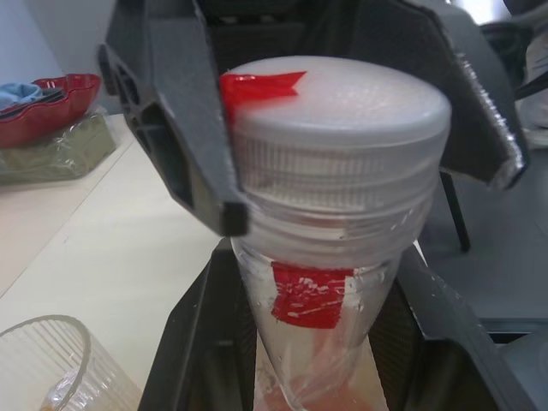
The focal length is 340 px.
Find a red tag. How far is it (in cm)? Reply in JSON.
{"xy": [311, 293], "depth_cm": 5.4}
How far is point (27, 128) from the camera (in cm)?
45.9
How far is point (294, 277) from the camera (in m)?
0.053
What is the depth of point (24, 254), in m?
0.369
